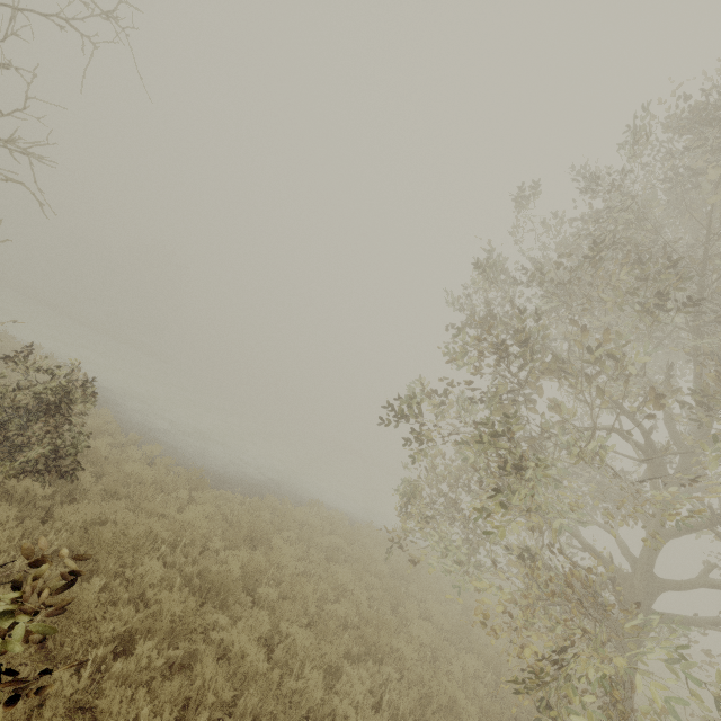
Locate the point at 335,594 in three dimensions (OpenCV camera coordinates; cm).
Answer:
(-57, 530, 817)

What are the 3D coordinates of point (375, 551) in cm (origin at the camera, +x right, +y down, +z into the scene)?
(51, 641, 1210)

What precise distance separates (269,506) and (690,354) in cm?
1152

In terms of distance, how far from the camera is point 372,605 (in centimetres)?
900

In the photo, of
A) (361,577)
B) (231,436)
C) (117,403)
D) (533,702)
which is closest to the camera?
(533,702)

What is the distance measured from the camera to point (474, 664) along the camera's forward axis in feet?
25.4

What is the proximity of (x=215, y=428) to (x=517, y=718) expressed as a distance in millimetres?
20949

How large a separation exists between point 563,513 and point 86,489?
857 centimetres

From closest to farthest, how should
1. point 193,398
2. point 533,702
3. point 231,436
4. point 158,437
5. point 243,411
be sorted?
1. point 533,702
2. point 158,437
3. point 231,436
4. point 193,398
5. point 243,411

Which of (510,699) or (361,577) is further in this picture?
(361,577)

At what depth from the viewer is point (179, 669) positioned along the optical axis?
4.75 metres

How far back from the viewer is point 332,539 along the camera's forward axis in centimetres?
1120

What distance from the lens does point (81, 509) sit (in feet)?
20.5

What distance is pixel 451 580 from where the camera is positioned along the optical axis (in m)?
14.0

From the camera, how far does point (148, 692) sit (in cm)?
420

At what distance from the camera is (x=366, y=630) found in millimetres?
6828

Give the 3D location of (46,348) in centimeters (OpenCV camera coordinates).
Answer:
(-1849, -70, 2125)

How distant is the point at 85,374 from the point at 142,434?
25.1ft

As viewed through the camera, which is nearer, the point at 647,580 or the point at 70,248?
the point at 647,580

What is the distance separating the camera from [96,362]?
84.8 feet

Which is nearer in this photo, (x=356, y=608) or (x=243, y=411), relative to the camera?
(x=356, y=608)
